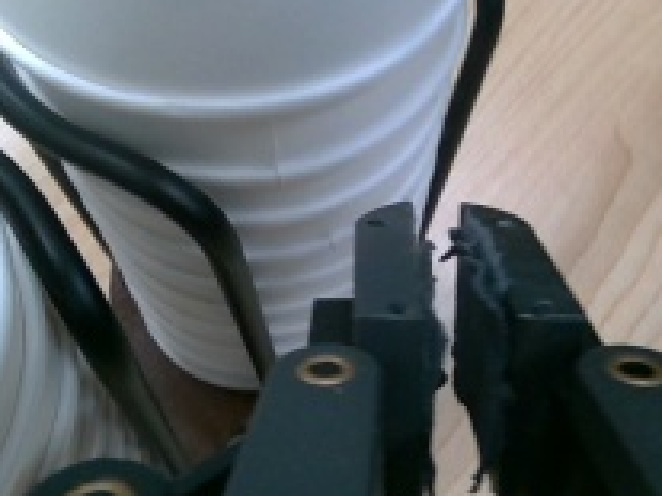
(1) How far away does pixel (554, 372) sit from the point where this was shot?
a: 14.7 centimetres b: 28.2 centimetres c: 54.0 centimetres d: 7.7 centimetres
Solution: d
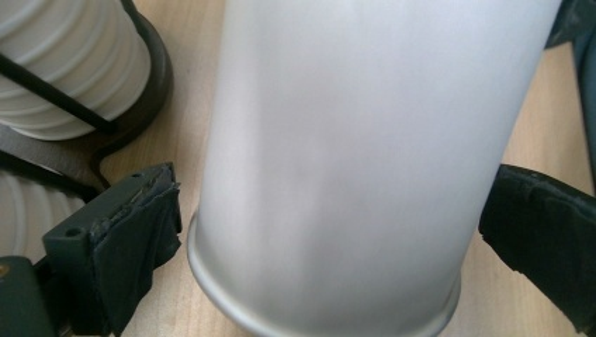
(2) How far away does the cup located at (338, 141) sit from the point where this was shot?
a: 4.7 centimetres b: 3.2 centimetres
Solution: a
